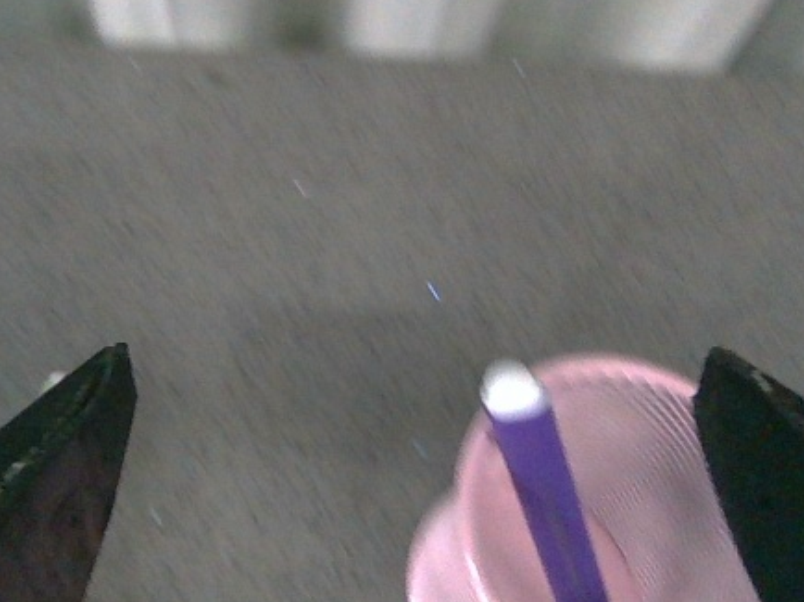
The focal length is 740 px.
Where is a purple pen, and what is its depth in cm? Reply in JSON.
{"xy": [514, 397], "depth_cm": 17.3}
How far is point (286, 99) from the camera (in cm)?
39.8
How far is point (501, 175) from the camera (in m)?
0.379
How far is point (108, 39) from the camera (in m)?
0.419
